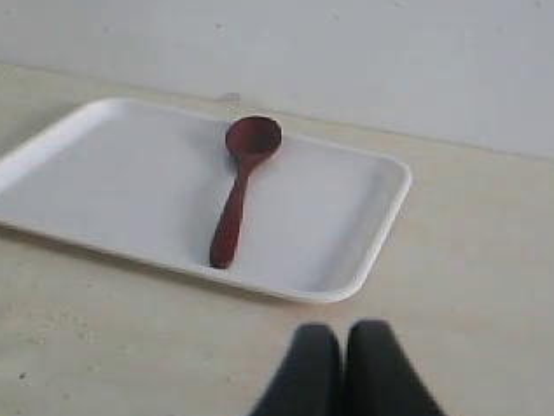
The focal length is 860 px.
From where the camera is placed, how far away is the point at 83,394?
1.394 feet

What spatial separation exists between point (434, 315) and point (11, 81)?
0.43 m

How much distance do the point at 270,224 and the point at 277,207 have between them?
2.4 centimetres

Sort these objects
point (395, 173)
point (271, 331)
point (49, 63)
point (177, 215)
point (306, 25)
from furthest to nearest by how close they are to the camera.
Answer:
point (49, 63), point (306, 25), point (395, 173), point (177, 215), point (271, 331)

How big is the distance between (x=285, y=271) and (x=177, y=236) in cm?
7.4

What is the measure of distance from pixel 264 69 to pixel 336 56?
63 mm

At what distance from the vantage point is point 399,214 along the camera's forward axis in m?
0.59

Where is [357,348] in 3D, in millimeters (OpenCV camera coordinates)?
(10, 17, 107)

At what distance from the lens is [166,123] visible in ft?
2.24

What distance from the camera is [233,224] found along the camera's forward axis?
55.1cm

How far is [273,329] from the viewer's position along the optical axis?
1.556ft

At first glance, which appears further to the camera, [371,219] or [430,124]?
[430,124]

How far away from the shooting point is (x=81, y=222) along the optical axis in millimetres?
551

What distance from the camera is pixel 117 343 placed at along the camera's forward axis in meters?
0.46

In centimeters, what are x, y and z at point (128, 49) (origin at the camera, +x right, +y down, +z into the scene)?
(-12.5, -13.4, 73.8)

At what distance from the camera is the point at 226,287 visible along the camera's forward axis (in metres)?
0.50

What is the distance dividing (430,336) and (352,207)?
0.14 meters

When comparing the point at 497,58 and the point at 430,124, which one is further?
the point at 430,124

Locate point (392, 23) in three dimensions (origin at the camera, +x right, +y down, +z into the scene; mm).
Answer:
(89, -143, 658)

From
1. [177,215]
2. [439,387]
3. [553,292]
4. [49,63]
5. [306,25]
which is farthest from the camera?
[49,63]

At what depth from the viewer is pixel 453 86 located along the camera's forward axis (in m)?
0.67

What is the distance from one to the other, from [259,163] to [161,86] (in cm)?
16.1

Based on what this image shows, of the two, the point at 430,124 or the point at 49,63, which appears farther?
the point at 49,63
